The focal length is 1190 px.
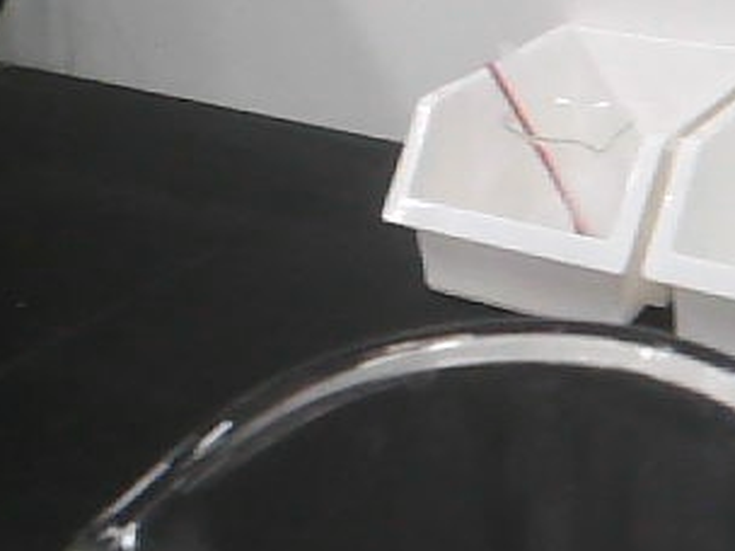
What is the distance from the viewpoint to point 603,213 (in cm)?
69.9

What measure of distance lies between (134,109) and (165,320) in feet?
1.25

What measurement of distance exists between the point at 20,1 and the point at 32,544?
735 mm

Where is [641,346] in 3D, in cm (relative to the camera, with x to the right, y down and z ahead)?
(2.8, 0.7, 11.9)

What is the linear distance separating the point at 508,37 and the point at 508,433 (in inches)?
30.38

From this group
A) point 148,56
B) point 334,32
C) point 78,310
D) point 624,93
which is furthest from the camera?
point 148,56

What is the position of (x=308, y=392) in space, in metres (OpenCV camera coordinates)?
(-0.006, 0.012, 0.122)

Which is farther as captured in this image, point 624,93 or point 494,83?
point 624,93

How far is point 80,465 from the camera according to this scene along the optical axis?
0.59 meters

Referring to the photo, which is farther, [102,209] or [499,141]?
[102,209]

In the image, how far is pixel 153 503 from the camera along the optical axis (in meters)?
0.11

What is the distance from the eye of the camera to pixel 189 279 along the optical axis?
2.489ft

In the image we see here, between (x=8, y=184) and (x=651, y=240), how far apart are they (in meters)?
0.50

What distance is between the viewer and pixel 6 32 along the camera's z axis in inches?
46.40

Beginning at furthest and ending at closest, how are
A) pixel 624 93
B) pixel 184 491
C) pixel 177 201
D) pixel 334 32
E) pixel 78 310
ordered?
pixel 334 32 > pixel 177 201 > pixel 624 93 > pixel 78 310 > pixel 184 491

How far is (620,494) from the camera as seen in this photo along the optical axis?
116 millimetres

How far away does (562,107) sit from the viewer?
767 mm

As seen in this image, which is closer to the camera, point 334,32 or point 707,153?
point 707,153

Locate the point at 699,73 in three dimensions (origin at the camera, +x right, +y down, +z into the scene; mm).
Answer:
(217, -133, 767)

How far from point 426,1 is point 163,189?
0.24 m

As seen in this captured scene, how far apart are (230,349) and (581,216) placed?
220mm

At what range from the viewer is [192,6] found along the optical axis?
1032mm

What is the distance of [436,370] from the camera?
0.12 m
